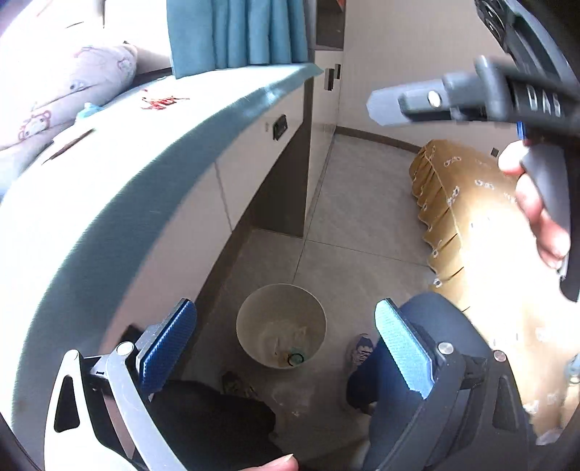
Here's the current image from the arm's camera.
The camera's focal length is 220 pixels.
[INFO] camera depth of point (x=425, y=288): 0.892 m
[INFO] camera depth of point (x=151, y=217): 0.119 m
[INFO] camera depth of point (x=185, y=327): 0.092 m
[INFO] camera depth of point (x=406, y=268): 0.965 m
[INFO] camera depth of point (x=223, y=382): 0.632 m
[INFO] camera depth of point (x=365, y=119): 1.717 m
